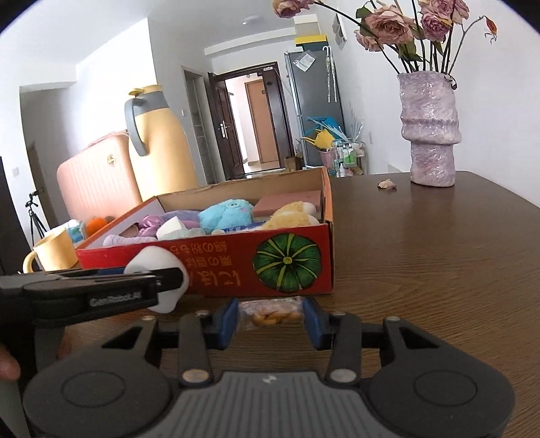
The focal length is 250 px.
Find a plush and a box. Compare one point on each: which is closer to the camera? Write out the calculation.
Plush: pixel (229, 213), depth ≈ 36.8 cm
Box: pixel (225, 265), depth ≈ 22.3 cm
Depths: 22.3 < 36.8
Closer to the camera: box
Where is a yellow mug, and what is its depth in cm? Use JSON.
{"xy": [55, 251], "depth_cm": 37.5}
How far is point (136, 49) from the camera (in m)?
1.991
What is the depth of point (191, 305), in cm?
24.1
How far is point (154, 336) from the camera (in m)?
0.078
